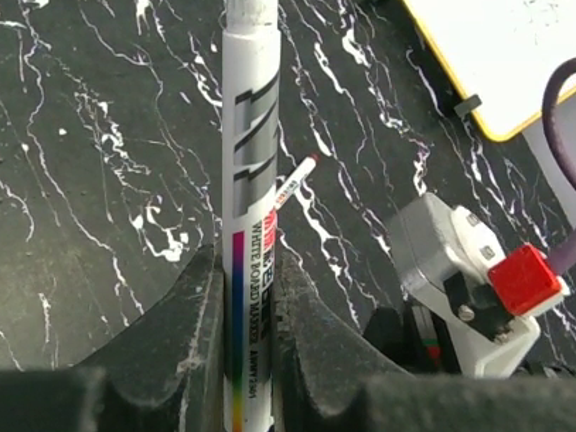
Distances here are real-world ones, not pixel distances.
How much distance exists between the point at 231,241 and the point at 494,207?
0.601 metres

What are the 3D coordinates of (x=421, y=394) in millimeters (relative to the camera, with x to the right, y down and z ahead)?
(7, 10, 35)

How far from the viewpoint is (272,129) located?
0.353 ft

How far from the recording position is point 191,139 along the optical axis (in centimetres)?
43.6

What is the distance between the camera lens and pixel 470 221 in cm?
24.3

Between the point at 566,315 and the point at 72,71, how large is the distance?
576mm

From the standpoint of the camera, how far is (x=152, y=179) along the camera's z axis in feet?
1.328

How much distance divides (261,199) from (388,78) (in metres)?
0.534

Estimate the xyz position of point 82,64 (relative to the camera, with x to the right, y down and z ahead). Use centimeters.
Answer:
(-13.7, -10.1, 39.7)

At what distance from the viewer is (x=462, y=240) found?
231mm

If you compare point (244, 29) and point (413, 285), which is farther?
point (413, 285)

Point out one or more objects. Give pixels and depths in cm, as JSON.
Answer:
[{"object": "white pen", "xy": [251, 81], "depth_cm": 10.2}]

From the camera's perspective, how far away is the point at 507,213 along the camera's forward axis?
2.230ft

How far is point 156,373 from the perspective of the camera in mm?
75

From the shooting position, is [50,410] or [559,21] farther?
[559,21]

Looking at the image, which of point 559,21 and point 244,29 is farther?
point 559,21

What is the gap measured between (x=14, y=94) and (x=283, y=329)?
32.6 cm

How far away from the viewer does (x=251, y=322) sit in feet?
0.393
